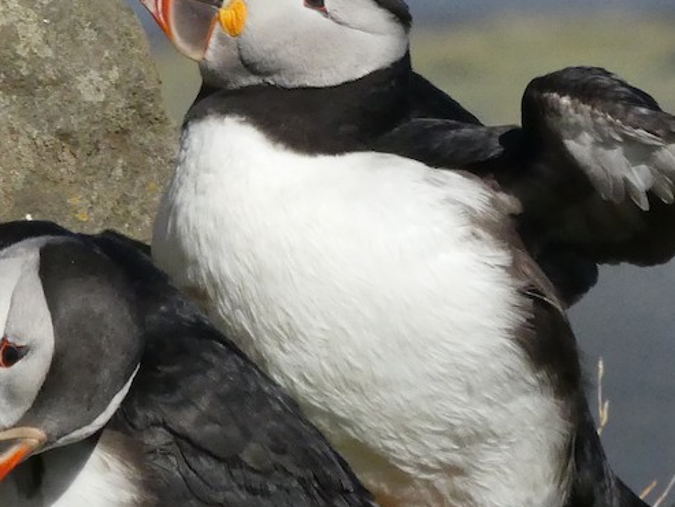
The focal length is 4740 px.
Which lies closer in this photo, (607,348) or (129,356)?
(129,356)

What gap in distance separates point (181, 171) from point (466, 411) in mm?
724

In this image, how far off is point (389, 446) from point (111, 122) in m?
2.24

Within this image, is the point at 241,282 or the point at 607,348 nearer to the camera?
the point at 241,282

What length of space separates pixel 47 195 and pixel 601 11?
2048 centimetres

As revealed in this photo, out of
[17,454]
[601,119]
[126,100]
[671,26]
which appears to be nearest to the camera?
[17,454]

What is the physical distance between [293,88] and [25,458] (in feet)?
6.81

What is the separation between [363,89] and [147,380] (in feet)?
5.51

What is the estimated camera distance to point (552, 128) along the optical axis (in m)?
8.59

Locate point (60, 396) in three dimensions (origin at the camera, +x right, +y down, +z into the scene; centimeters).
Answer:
(-41, 21, 698)

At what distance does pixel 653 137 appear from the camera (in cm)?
823

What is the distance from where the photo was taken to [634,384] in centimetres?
1648

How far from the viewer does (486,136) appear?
9.16 meters

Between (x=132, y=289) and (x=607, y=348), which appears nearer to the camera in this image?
(x=132, y=289)

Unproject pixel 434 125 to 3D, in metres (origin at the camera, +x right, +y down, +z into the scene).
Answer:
(0.19, -0.25, 9.32)

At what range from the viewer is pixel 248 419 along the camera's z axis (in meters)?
7.59

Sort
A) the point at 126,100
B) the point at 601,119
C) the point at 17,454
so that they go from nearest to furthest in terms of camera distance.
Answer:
the point at 17,454, the point at 601,119, the point at 126,100

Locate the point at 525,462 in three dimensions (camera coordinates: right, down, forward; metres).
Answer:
(0.36, 0.40, 9.07)

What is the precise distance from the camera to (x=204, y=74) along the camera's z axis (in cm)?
935

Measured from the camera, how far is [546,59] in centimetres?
2632

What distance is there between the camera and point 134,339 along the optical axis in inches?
282

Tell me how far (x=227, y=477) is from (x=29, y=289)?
0.69 meters

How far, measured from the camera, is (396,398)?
28.9ft
